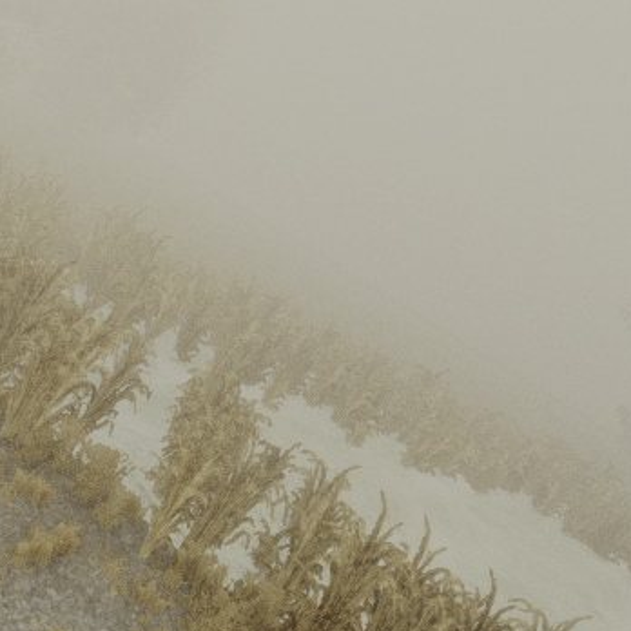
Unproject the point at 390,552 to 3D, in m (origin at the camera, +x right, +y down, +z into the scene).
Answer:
(0.70, 2.37, 6.49)

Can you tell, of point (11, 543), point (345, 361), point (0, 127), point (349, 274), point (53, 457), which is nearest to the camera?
point (11, 543)

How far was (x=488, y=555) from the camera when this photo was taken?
15.4 m

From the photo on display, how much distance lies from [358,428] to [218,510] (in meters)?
7.39

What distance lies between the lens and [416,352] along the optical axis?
31.9 metres

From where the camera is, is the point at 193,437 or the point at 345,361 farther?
the point at 345,361

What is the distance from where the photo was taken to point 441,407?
18.6m

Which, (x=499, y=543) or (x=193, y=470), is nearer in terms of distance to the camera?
(x=193, y=470)

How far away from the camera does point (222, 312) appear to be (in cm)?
1508

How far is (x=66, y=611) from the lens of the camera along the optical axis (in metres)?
5.35

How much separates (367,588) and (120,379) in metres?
4.21

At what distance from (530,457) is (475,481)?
2.70m

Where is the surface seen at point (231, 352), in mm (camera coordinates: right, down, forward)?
(-2066, 832, 13803)

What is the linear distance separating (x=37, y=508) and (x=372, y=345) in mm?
21300

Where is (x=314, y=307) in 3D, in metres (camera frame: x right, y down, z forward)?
(-0.22, -0.52, 28.65)

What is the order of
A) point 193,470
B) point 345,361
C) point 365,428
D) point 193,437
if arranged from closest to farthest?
point 193,470
point 193,437
point 365,428
point 345,361

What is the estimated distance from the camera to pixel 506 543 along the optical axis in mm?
16917

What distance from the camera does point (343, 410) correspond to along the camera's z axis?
15614 mm

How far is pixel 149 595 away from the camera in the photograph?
591 cm

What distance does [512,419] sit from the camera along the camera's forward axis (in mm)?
29035

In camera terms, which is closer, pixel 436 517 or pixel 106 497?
pixel 106 497
